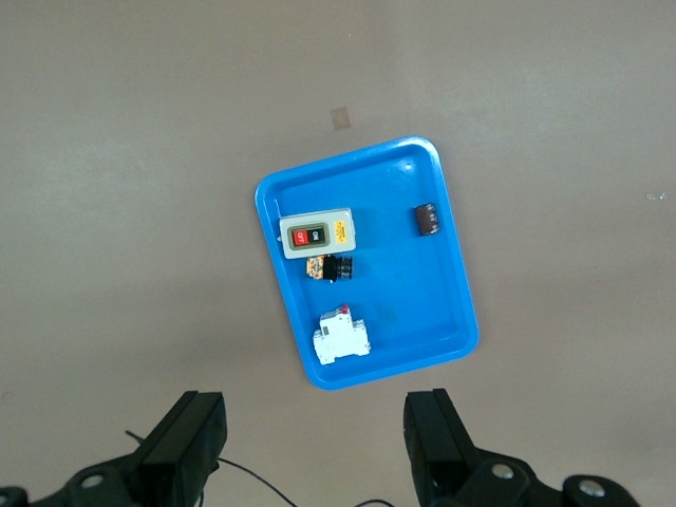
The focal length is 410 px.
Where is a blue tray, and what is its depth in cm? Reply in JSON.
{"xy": [407, 289], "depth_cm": 62.3}
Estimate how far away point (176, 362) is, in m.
0.647
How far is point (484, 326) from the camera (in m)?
0.633
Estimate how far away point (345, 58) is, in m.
0.575
